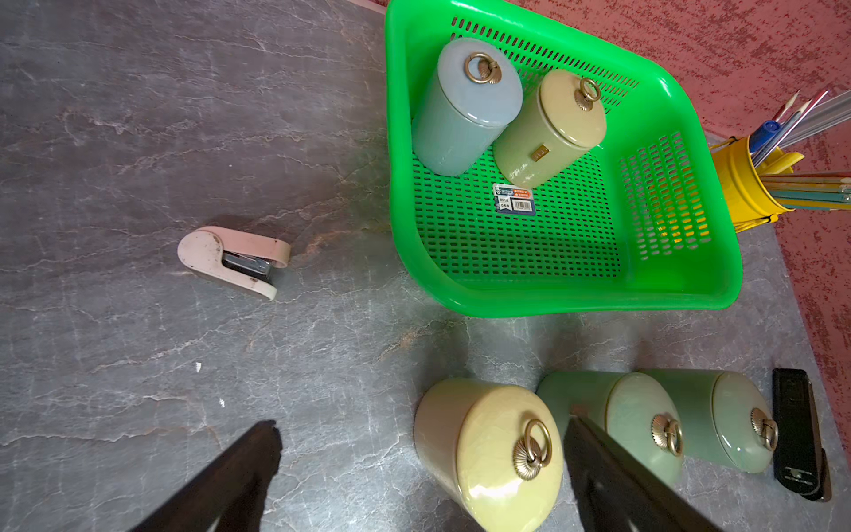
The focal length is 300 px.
<question>Would a leftward swipe starting at the pink stapler, as seen by the camera, head toward the tan canister at (480,424)?</question>
<answer>no</answer>
<question>A horizontal scan of the image sees the pale blue canister at (474,93) before the pink stapler. At which edge, right or left, does the scan finish?</question>
<answer>left</answer>
